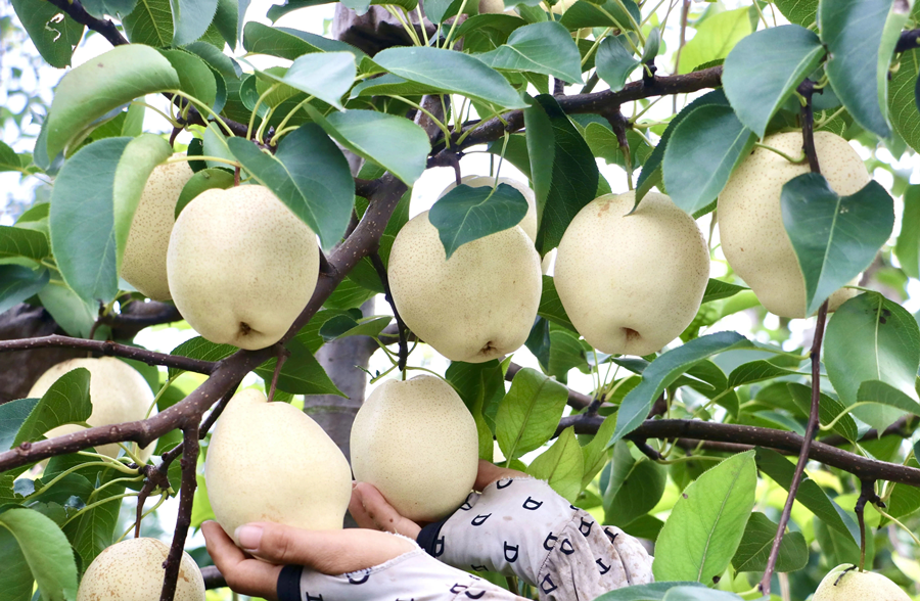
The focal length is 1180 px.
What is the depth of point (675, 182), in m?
0.642
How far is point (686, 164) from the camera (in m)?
0.648
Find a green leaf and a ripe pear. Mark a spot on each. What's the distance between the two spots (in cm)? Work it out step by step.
Green leaf: at (100, 211), depth: about 61.8 cm
Ripe pear: at (766, 216), depth: about 66.7 cm
Offset across the image: about 36.2 cm
Depth offset = 66.7 - 61.8 = 4.9 cm
Straight-line distance = sqrt(offset across the image^2 + depth offset^2) = sqrt(36.2^2 + 4.9^2) = 36.5 cm
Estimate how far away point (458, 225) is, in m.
0.677
